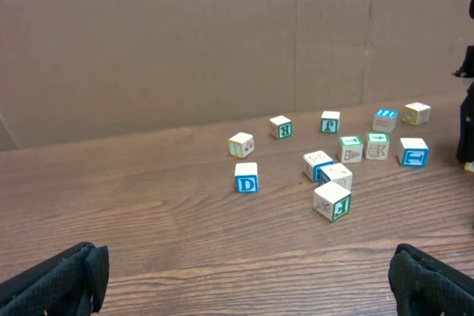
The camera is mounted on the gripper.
Which way would you flick the letter cube at (x=331, y=196), left or right from the camera's view, to shrink its gap to the blue-faced cube at (x=411, y=154)?
right
Sweeping your eyes right to left across the picture, which one do you see second, the letter cube at (x=331, y=196) or the blue-faced cube at (x=411, y=154)?
the letter cube
